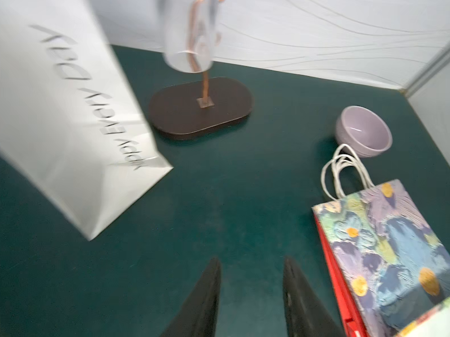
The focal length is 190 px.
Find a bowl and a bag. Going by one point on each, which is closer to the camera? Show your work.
Bowl: pixel (363, 130), depth ≈ 44.4 cm
Bag: pixel (65, 125), depth ≈ 16.9 cm
Compare the depths: 16.9 < 44.4
Closer: bag
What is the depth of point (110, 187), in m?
0.251
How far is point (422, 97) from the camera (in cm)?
62.7
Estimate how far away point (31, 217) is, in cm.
25.1
